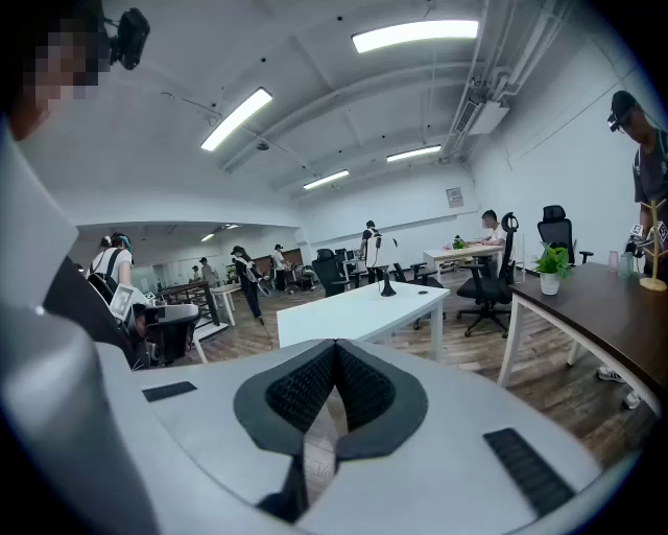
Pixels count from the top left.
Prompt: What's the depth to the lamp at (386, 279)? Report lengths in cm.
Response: 97.2 cm

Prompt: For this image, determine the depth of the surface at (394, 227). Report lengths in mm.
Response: 4546 mm

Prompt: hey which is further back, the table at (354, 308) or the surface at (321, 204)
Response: the surface at (321, 204)

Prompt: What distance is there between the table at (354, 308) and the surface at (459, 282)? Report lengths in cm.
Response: 308.4 cm

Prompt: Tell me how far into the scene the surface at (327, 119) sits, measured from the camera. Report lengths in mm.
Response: 2400 mm

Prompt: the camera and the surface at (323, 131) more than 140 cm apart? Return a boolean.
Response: true

